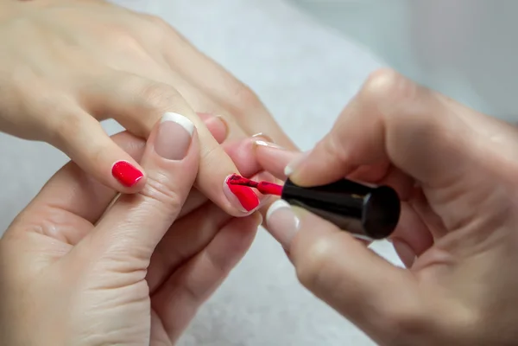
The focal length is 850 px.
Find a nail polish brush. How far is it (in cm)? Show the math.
Location: (340, 204)
Edges: (228, 180), (399, 216)
Span in pixels = sqrt((399 - 228)^2 + (216 - 180)^2) = 175 px
Real span: about 5.6 cm
Distance from the camera = focal length * real span / span in pixels = 850 * 5.6 / 175 = 27.2 cm
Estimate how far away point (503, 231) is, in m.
0.257
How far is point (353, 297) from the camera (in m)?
0.267
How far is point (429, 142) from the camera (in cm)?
25.9
